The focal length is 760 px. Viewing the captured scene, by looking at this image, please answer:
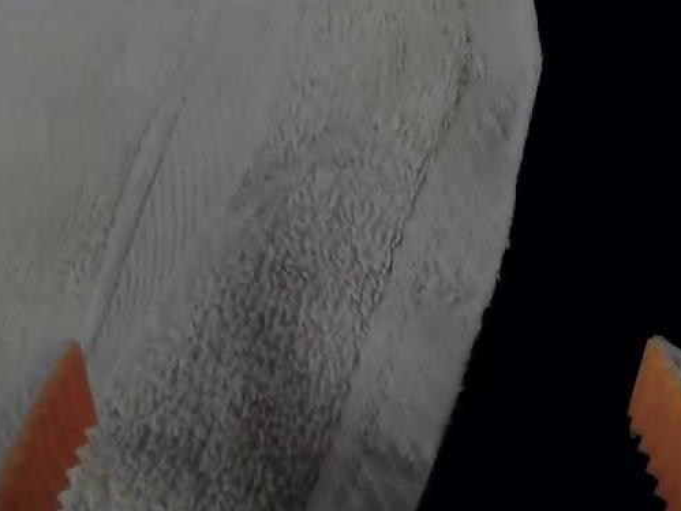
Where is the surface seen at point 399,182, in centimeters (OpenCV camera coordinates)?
(1.1, -1.4, 14.4)

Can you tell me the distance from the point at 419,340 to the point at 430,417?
0.046 feet

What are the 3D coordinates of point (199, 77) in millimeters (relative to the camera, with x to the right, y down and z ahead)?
(-34, -43, 174)

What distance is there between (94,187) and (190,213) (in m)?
0.031

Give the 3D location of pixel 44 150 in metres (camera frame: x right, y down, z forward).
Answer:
(-0.079, -0.028, 0.186)

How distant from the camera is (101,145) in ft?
0.588

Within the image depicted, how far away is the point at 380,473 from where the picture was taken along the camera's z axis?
0.131m

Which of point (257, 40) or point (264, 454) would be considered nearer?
point (264, 454)

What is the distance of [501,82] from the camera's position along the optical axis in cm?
14.0

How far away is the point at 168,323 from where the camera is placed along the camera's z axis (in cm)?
15.3

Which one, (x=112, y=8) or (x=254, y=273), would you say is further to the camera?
(x=112, y=8)

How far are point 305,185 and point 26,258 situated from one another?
0.259 ft

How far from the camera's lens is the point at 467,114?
0.143m

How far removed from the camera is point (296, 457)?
0.444 feet

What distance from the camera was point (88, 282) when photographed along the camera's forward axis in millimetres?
168

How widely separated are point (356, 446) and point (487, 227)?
4.6 cm

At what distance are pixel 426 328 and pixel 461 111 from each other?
0.043 metres

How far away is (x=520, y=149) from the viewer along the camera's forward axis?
0.135 m

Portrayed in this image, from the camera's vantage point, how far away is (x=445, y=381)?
13.3 centimetres

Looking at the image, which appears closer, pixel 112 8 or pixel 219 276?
pixel 219 276

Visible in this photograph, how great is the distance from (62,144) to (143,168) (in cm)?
3.1
